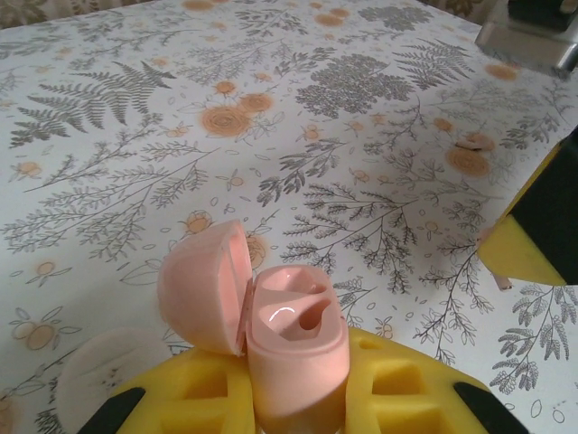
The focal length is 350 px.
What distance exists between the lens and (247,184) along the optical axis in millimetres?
265

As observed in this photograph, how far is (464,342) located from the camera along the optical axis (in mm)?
203

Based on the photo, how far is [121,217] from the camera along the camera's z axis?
0.23m

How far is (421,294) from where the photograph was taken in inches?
8.68

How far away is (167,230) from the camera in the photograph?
0.23m

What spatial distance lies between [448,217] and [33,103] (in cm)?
35.7

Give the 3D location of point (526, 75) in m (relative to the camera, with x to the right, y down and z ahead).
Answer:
(0.305, -0.184, 0.451)

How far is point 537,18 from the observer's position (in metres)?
0.14

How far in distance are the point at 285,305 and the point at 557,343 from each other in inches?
8.45

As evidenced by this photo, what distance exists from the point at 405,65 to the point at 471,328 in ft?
1.10

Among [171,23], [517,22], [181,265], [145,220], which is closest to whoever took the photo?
[181,265]

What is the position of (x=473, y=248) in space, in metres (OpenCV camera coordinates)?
(0.130, 0.022, 0.250)

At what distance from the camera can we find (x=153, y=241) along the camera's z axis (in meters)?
0.22

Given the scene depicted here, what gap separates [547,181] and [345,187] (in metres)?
0.15

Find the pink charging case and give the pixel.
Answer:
(293, 339)

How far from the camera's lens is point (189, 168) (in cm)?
27.0

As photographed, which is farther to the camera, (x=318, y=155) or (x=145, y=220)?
(x=318, y=155)

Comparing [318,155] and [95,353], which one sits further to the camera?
[318,155]
